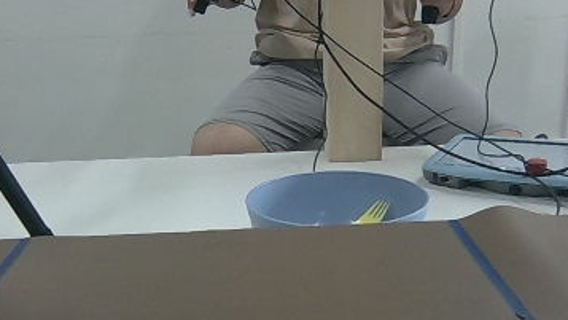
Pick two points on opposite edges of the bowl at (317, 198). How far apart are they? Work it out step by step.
Actual size ≈ 19.7 cm
Edge pixels: (245, 202), (427, 193)
Apparent size = √((427 − 245)² + (202 − 193)²) = 182 px
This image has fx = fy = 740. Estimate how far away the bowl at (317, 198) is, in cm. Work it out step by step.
Distance = focal length × actual size ÷ apparent size = 740 × 19.7 ÷ 182 = 80.1 cm
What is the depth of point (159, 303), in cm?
55.1
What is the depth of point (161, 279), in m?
0.592
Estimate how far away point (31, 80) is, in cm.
244.6
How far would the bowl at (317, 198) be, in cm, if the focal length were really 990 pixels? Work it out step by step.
Distance = focal length × actual size ÷ apparent size = 990 × 19.7 ÷ 182 = 107.2 cm
